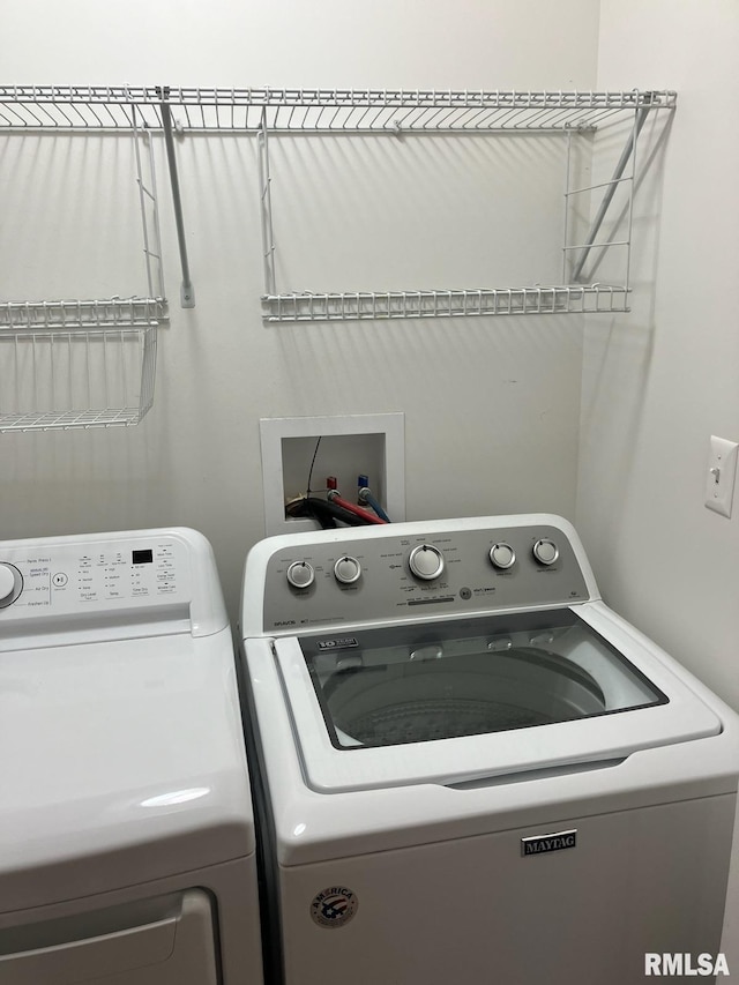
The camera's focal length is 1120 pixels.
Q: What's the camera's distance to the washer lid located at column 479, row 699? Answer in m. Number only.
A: 1.68
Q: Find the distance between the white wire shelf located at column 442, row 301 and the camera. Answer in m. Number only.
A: 1.95
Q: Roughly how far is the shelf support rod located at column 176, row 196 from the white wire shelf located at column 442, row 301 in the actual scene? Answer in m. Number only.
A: 0.49
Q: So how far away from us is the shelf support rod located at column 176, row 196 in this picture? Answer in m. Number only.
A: 1.78
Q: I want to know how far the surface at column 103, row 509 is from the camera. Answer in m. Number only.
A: 1.96
